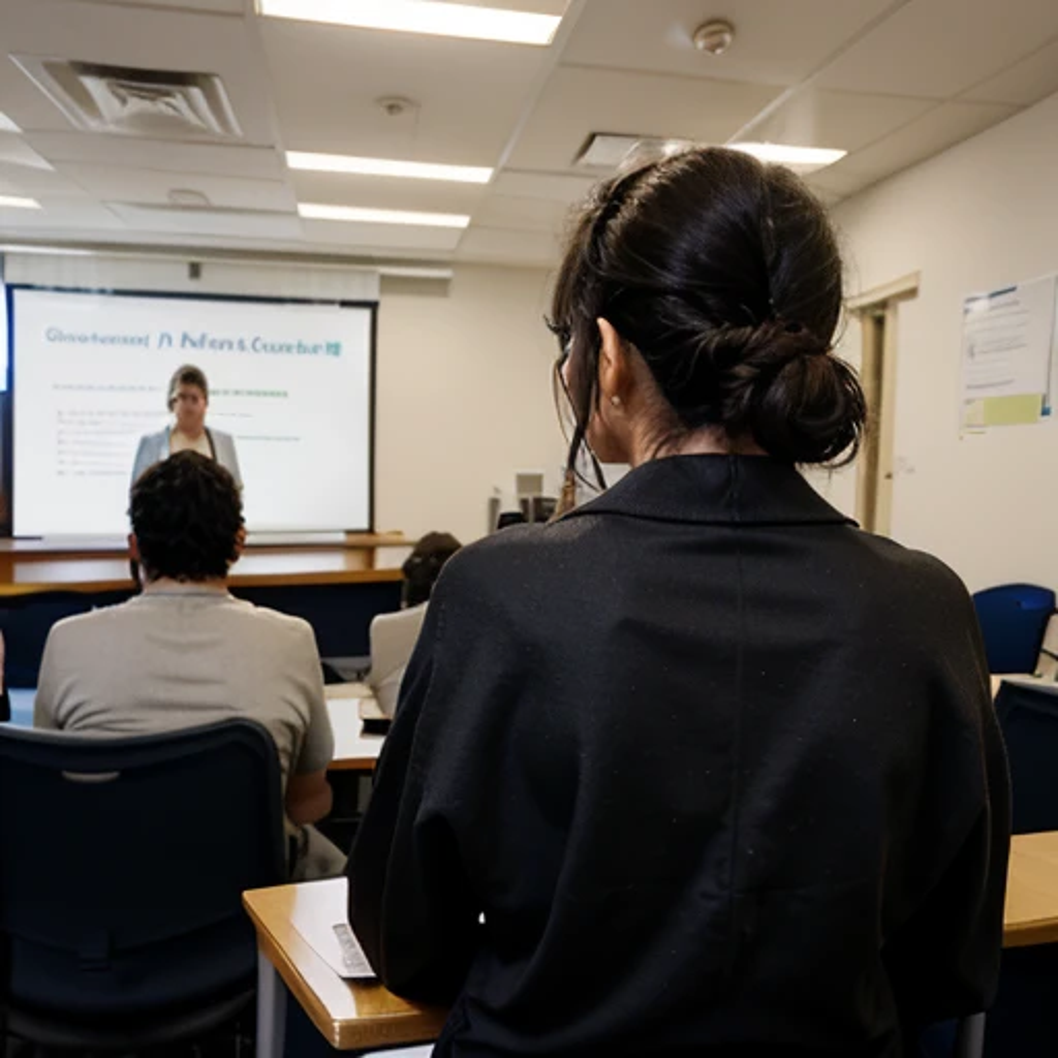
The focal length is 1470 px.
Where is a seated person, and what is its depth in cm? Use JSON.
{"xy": [195, 649], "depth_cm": 238.8}
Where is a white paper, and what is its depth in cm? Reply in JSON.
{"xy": [331, 926], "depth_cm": 185.5}
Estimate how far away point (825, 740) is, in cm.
142.9
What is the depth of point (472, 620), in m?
1.447
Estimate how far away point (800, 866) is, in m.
1.429
